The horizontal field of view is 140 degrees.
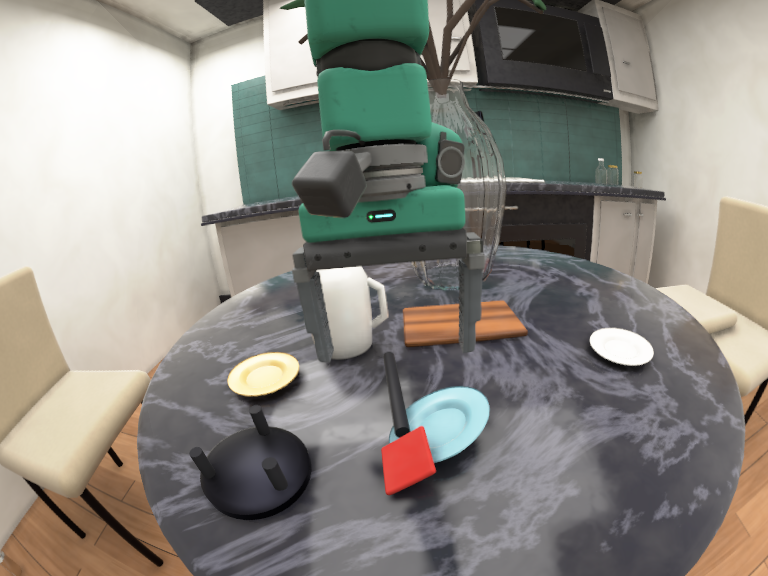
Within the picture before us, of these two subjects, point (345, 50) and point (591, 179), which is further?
point (591, 179)

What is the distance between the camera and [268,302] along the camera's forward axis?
714mm

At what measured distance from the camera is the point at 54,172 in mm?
934

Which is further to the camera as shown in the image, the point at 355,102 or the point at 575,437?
the point at 575,437

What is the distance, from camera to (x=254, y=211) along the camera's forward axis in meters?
1.781

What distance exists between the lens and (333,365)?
0.449 meters

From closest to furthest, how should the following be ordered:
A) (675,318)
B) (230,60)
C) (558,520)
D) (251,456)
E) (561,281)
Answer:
(558,520), (251,456), (675,318), (561,281), (230,60)

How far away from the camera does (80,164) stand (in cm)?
111.8

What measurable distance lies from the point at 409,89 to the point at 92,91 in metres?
2.313

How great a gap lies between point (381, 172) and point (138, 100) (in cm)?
257.8

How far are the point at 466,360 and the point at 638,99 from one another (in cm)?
280.8

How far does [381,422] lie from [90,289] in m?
1.949

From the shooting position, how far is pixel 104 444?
0.544 m

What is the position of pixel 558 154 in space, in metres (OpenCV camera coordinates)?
(1.387, -1.061, 2.081)

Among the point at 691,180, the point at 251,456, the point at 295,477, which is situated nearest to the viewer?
the point at 295,477

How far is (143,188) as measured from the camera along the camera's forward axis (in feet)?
5.654

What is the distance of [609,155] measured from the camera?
203.6cm

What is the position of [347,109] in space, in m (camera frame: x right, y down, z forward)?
(-0.021, -0.104, 0.163)

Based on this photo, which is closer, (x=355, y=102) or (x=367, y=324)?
(x=355, y=102)

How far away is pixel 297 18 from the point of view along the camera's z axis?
1.562 meters

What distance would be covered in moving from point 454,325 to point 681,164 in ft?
8.810

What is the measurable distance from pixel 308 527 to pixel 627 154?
343.5cm

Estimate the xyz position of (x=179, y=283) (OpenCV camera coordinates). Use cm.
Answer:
(-165.4, -3.6, 217.5)
